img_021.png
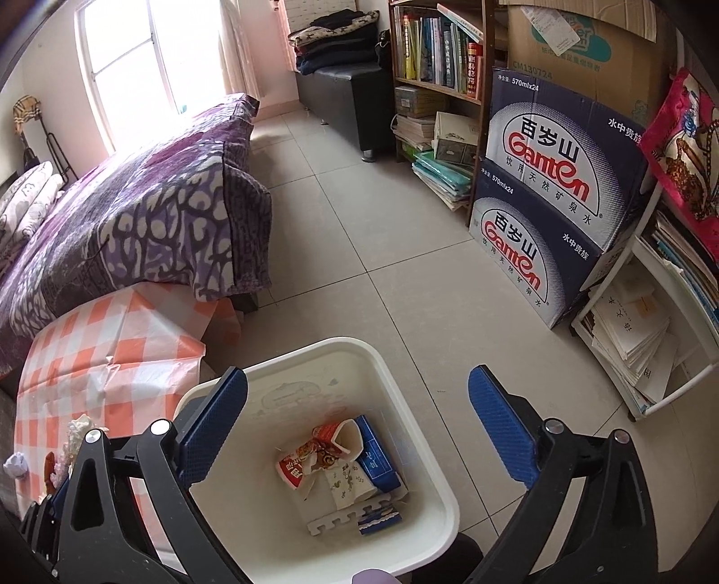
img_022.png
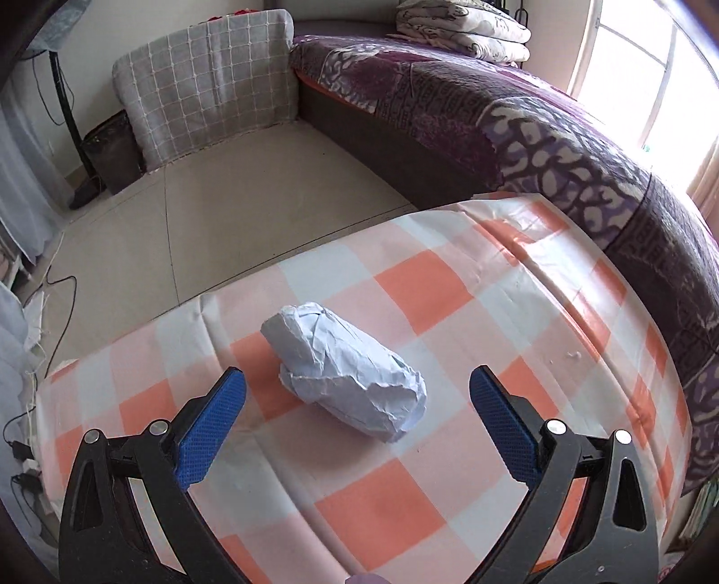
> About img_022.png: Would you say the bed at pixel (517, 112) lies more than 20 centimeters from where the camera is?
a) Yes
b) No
a)
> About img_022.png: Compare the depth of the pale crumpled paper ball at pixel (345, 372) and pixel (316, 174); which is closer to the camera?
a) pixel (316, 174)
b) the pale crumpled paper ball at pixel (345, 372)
b)
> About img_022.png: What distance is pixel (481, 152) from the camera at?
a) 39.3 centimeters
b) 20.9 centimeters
a)
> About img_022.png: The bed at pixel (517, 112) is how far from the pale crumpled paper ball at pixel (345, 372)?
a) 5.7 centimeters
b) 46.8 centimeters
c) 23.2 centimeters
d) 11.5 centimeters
b)
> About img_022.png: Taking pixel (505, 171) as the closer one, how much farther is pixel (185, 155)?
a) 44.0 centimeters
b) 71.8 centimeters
a)
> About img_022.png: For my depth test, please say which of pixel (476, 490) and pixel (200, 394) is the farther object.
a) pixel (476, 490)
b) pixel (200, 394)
b)
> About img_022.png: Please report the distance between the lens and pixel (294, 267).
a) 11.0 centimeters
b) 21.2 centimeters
b)
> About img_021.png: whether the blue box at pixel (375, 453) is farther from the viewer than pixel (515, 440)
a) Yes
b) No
a)
